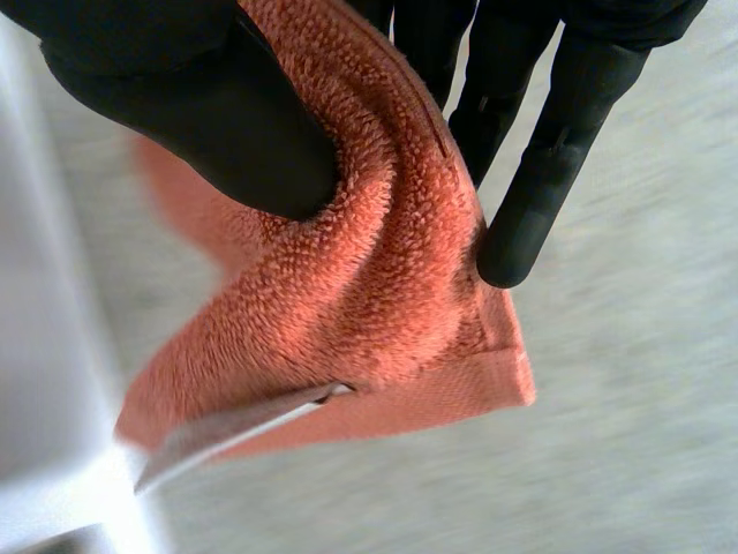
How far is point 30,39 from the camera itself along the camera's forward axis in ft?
1.871

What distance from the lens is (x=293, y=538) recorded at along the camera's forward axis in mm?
563

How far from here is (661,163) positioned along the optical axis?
587 mm

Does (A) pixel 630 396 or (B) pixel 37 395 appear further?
(A) pixel 630 396

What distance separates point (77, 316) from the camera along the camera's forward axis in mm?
520

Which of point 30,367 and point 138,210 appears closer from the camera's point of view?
point 30,367

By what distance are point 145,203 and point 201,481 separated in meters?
0.355

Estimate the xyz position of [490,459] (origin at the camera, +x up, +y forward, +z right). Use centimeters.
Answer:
(-23.6, 57.1, 15.9)

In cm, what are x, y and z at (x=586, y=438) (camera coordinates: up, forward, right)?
(-21.0, 57.6, 28.3)

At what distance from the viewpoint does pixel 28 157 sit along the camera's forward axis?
0.519m

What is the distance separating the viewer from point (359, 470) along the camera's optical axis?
567 mm

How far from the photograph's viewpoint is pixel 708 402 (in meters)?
0.582

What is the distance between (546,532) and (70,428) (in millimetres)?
564

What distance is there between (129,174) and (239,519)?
45.4 cm

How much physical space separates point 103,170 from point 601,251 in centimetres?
64.4

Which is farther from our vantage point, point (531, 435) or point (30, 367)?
point (531, 435)

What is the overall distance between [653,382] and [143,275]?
664 mm

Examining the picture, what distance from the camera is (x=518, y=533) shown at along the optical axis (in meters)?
0.570

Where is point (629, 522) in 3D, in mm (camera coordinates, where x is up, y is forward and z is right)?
(-318, 574, 337)

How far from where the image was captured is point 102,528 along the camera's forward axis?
44.8cm

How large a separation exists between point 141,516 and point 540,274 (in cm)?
56.1
